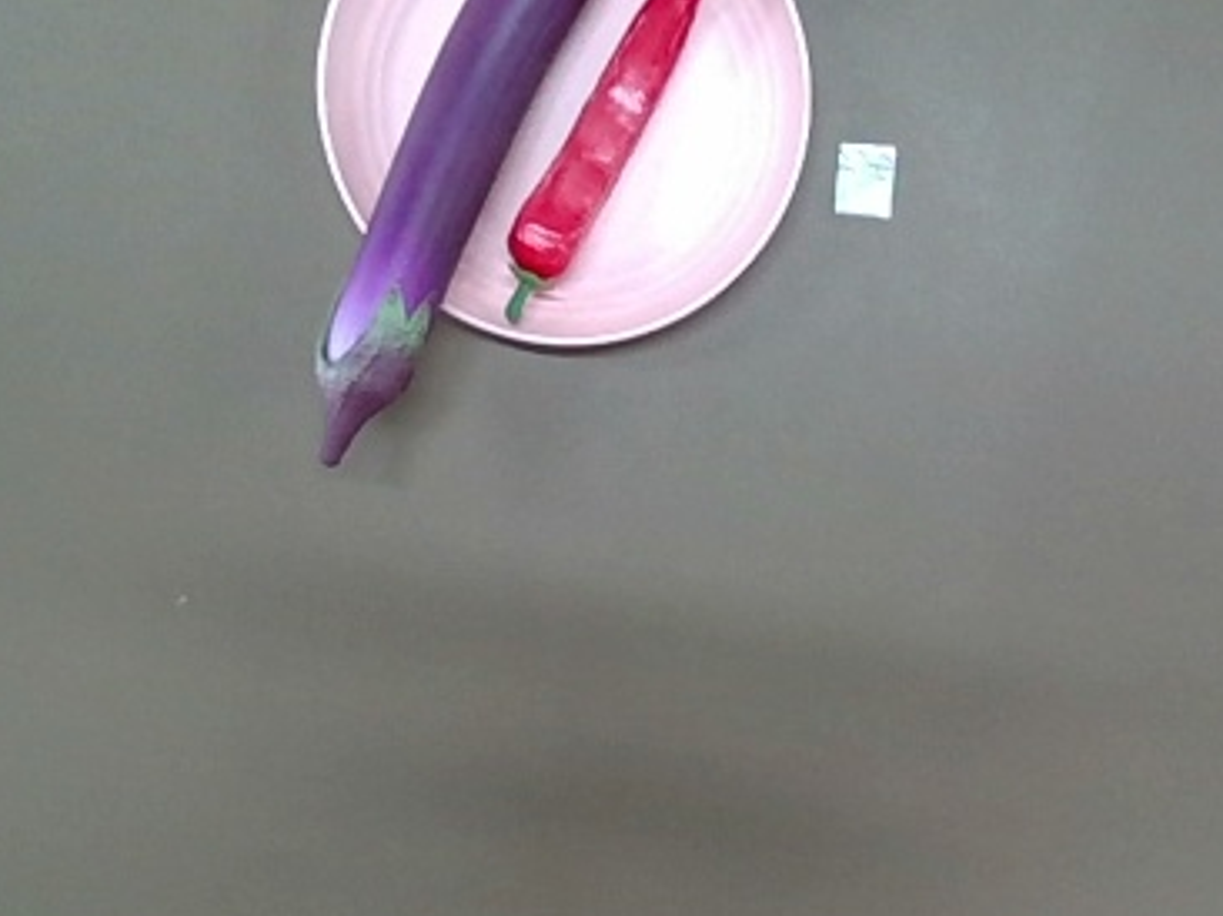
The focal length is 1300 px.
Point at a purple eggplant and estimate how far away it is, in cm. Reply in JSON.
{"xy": [466, 111], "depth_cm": 50.0}
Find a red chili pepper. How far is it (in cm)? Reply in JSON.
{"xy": [623, 101], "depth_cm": 52.3}
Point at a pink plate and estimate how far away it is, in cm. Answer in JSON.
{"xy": [740, 182], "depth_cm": 53.9}
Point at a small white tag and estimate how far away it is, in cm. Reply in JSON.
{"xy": [867, 178], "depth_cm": 54.9}
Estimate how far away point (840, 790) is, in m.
0.585
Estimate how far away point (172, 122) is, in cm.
53.9
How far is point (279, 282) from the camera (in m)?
0.549
